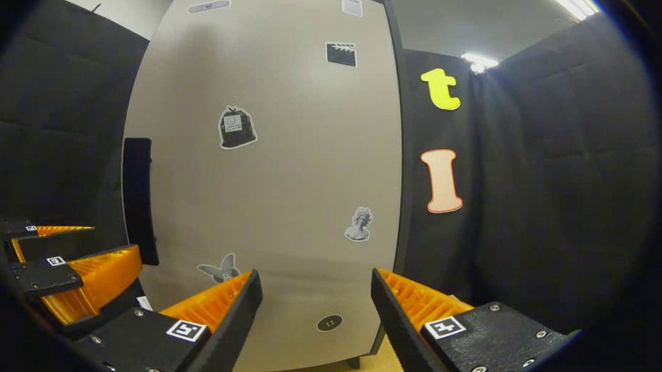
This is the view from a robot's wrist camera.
Please identify which of pixel x=421, y=161 and pixel x=394, y=294 is nearest the camera.
Answer:
pixel x=394, y=294
camera to pixel x=464, y=152 distance pls
[inches] Number only.
Answer:
36.7
What's the distance from my viewpoint to pixel x=398, y=304 in inches? Number only.
Answer:
4.0
Guess how far pixel x=417, y=110 is from the lens. [inches] Number only.
Answer:
39.3
Guess how far pixel x=467, y=141 is from the lens. [inches] Number only.
Answer:
37.1
Depth to pixel x=499, y=243, please. [inches] Number only.
Answer:
29.4
